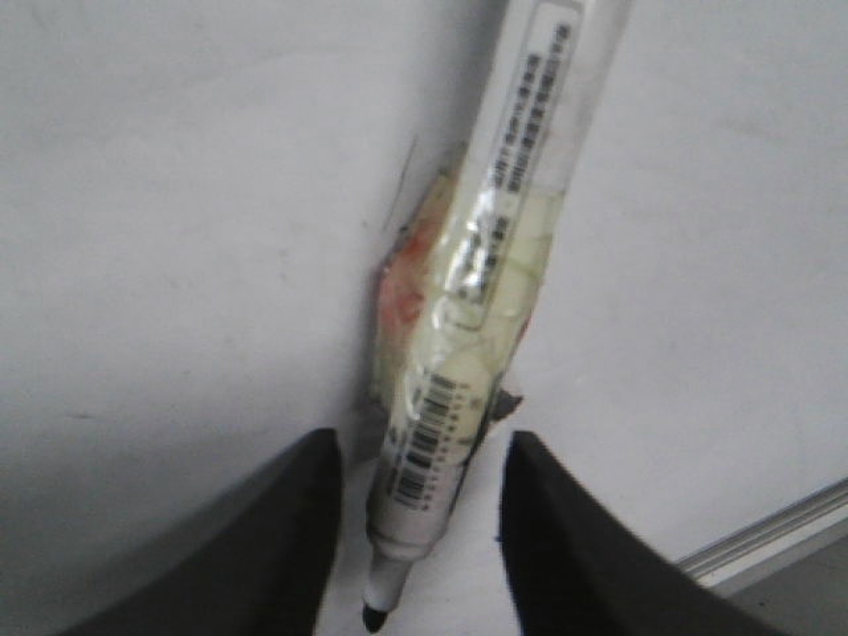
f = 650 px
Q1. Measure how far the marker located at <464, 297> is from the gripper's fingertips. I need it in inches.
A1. I'd put it at 1.6 in.

